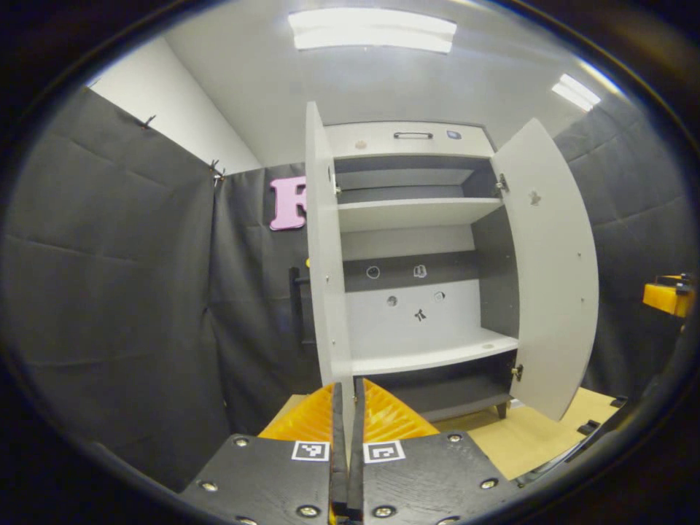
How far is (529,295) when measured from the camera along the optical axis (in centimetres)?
21.9

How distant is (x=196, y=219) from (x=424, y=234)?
473 mm

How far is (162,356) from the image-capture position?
298mm

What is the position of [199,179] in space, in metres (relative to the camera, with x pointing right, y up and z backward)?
(-0.375, 0.240, -0.461)

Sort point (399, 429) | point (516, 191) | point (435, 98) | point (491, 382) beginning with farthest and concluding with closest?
point (435, 98)
point (491, 382)
point (516, 191)
point (399, 429)

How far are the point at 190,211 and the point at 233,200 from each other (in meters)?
0.117

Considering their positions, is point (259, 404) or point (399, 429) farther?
point (259, 404)

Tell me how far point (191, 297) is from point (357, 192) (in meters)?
0.398

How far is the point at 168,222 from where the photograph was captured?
362mm

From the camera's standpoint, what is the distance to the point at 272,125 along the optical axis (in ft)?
3.101

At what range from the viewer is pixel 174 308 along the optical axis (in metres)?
0.353

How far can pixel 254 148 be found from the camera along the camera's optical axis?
1073mm

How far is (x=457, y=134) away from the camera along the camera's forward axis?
0.261 metres

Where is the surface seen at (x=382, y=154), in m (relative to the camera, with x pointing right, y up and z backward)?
(0.042, 0.157, -0.266)

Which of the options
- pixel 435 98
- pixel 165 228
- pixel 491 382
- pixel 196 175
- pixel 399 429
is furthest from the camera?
pixel 435 98

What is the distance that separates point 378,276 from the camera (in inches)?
14.37

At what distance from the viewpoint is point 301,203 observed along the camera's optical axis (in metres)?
0.504

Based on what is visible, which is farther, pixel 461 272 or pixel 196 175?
pixel 196 175

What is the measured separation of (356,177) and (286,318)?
1.116ft

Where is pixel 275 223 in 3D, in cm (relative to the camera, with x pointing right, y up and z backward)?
(-16.4, 9.9, -49.3)

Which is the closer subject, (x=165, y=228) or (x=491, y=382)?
(x=491, y=382)

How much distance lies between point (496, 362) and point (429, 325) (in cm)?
14.1

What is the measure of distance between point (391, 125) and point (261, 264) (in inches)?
15.44
